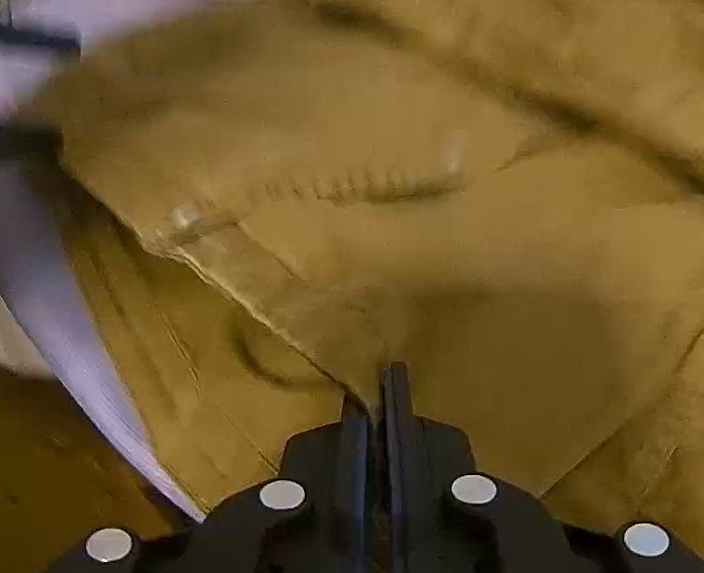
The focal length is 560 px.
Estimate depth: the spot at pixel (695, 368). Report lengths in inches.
6.8 in
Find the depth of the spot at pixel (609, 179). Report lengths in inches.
9.4 in
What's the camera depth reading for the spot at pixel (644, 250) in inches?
8.1 in
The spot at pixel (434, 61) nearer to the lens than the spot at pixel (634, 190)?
no
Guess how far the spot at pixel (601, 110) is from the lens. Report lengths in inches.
10.2 in
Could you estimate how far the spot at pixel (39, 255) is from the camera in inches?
9.1 in
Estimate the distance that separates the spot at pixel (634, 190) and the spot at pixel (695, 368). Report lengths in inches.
3.9 in
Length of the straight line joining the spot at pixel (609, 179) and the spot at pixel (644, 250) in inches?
1.9 in
